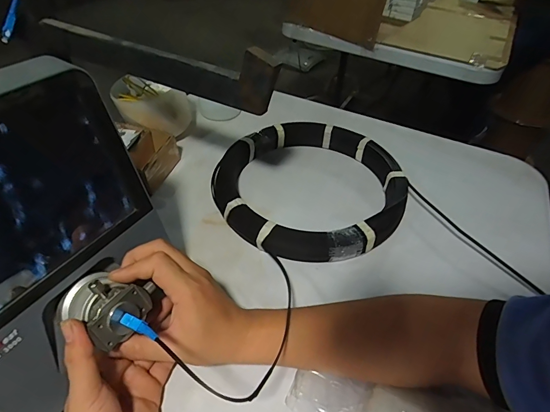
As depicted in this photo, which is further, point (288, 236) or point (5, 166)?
point (288, 236)

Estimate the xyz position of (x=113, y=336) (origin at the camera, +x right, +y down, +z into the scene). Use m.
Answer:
(-0.137, 0.111, 0.305)

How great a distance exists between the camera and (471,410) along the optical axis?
1.147 ft

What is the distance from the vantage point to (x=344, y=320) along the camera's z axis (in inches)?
14.07

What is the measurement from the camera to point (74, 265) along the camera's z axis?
12.69 inches

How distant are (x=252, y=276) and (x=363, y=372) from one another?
18.4 cm

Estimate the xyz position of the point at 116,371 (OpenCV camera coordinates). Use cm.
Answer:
(-14.6, 15.3, 33.2)

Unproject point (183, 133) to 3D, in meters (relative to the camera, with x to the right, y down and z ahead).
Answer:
(-0.172, -0.137, 0.674)

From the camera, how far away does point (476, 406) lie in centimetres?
35.5

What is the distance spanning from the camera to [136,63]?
45.7 cm

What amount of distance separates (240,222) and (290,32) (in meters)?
0.91

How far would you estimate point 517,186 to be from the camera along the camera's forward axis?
0.61 m

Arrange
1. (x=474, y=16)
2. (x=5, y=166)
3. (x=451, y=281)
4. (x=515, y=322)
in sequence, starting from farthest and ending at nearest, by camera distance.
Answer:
(x=474, y=16) > (x=451, y=281) > (x=515, y=322) > (x=5, y=166)

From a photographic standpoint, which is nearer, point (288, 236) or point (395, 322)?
point (395, 322)

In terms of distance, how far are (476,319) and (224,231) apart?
333mm

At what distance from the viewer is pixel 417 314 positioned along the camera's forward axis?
345mm

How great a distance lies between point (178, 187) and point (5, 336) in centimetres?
33.7

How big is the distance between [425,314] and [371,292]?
0.12 meters

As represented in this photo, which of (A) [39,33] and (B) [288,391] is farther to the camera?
(A) [39,33]

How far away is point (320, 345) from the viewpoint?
348 mm

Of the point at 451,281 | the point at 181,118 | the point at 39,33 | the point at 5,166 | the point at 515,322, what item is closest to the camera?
the point at 5,166

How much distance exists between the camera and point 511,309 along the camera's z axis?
31.6 cm

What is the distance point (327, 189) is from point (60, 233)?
409 millimetres
